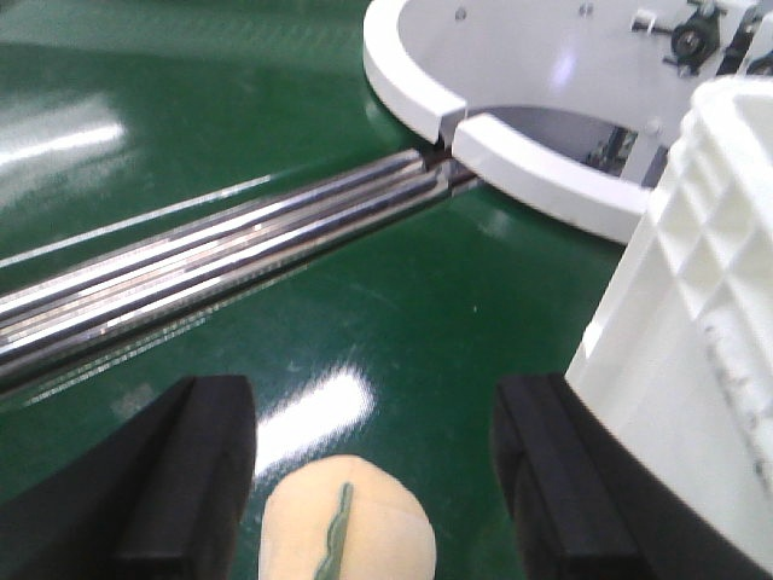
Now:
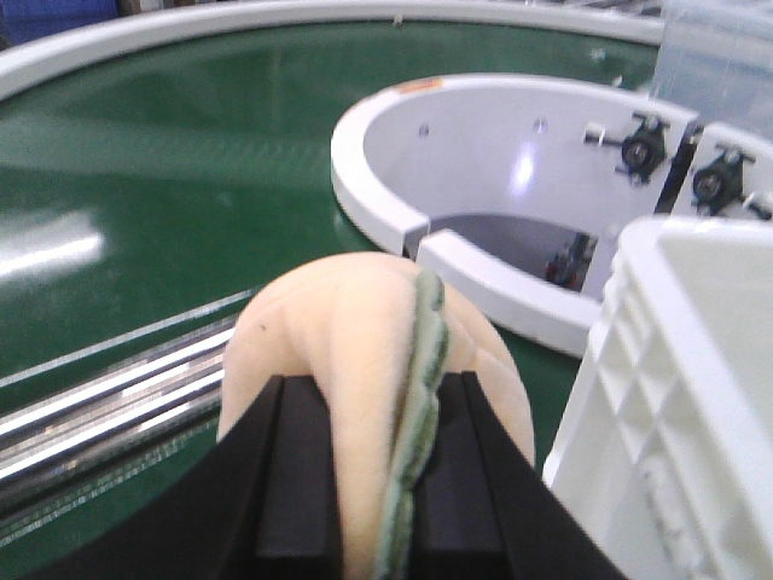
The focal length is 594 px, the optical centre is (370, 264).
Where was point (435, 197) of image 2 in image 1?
[471, 86]
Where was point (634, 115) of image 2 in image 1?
[689, 1]
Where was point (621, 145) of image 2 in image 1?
[671, 33]
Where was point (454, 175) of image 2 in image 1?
[490, 65]
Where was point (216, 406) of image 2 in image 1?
[251, 278]
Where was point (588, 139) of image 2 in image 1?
[637, 27]
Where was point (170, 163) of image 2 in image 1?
[196, 42]
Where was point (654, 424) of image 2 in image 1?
[721, 279]
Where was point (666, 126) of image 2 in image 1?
[722, 12]
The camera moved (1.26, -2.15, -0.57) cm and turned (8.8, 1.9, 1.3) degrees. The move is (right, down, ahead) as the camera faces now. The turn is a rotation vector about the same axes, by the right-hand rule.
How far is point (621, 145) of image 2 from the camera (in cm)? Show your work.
Same point in image 1: (671, 33)
Lens distortion: small
Corrected for the turn = (671, 33) rotated by (-8.8, -1.9, -1.3) degrees = (630, 130)
Shift in y = 130 - 145 = -15 px
Pixels from centre = 130 - 264 = -134 px
Depth = (focal length * move down - pixels from centre * move ahead) / shift = (594 * (-2.15) - (-134) * (-0.57)) / (-15) = (-1277.1 - 76.38) / (-15) = -1353.48 / (-15) = 90.2 cm
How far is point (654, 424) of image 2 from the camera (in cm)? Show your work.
Same point in image 1: (721, 279)
Lens distortion: small
Corrected for the turn = (721, 279) rotated by (-8.8, -1.9, -1.3) degrees = (701, 362)
Shift in y = 362 - 424 = -62 px
Pixels from centre = 362 - 264 = 98 px
Depth = (focal length * move down - pixels from centre * move ahead) / shift = (594 * (-2.15) - 98 * (-0.57)) / (-62) = (-1277.1 - (-55.86)) / (-62) = -1221.24 / (-62) = 19.7 cm
